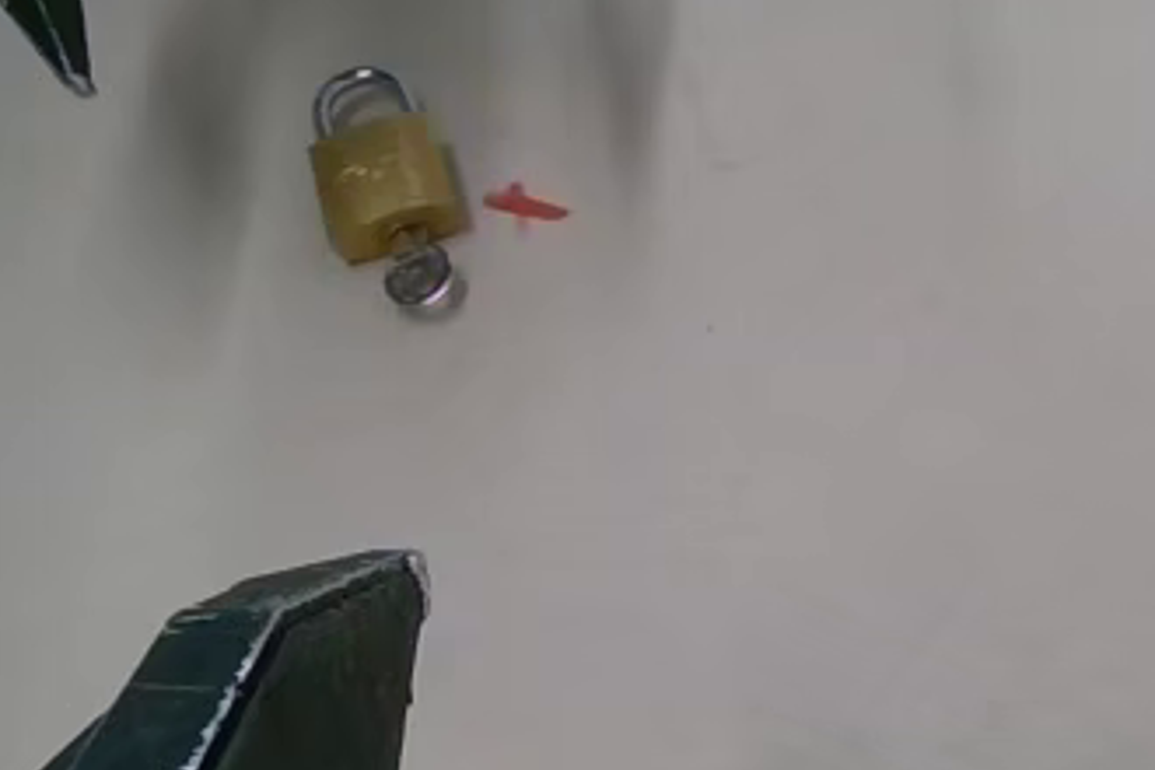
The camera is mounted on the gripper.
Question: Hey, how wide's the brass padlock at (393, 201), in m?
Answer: 0.024 m

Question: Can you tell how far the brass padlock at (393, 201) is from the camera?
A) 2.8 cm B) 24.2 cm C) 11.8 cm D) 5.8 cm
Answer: B)

